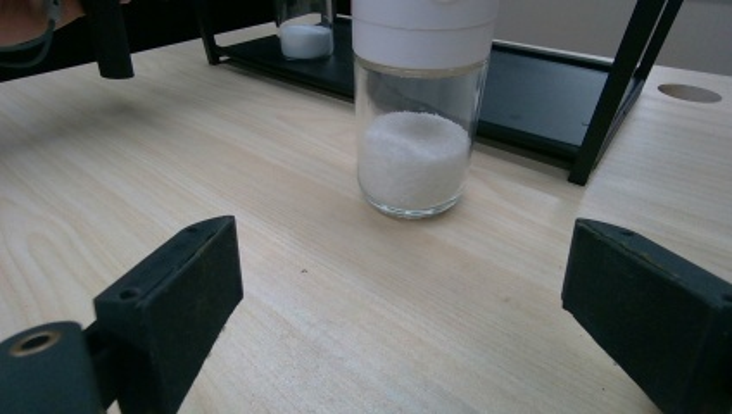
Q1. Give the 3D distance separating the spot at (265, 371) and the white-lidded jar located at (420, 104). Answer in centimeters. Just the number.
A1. 12.0

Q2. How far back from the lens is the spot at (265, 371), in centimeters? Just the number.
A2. 13.4

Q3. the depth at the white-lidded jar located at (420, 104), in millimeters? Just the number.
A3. 156

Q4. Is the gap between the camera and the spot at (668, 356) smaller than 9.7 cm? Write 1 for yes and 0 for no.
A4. 1

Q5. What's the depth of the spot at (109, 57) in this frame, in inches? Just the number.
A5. 11.4

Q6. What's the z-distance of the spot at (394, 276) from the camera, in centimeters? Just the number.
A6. 17.0

